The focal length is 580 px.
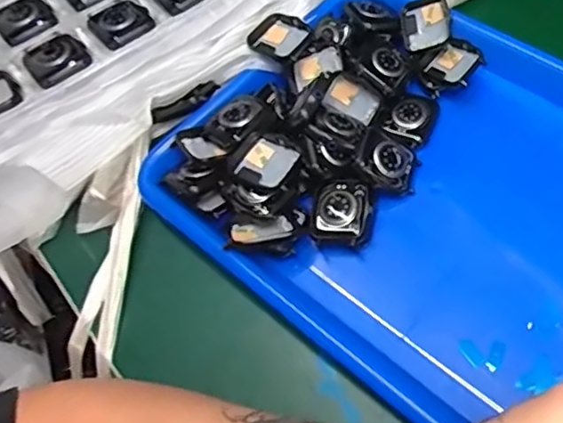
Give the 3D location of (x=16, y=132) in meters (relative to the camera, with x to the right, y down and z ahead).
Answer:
(-0.166, -0.054, 0.426)

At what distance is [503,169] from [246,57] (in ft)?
0.681

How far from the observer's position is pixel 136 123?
0.420m

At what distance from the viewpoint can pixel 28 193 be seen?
1.417 feet

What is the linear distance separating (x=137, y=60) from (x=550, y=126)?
0.292 metres

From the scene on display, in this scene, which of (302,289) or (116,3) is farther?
(116,3)

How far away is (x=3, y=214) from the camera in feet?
1.432

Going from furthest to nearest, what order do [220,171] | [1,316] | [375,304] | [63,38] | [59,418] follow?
[1,316] > [63,38] > [220,171] > [375,304] > [59,418]

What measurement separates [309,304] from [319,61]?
17.8 cm

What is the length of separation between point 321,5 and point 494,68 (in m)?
0.148

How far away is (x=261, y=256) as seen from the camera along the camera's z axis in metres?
0.372

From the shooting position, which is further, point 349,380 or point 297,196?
point 297,196

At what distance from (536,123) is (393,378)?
0.191 metres

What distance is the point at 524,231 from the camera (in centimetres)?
35.4

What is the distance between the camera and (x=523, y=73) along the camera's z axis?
37.1 cm

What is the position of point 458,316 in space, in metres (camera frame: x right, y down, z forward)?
(0.107, 0.063, 0.338)

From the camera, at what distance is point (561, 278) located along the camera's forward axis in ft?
1.090

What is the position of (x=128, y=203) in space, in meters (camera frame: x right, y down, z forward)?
(-0.095, -0.007, 0.415)

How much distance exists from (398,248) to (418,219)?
0.079 ft

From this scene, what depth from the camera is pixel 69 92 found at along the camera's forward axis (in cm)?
42.8

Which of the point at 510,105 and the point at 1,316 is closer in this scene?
the point at 510,105

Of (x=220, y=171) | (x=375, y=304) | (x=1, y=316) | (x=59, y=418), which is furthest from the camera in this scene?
(x=1, y=316)

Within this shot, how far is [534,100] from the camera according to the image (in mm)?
366
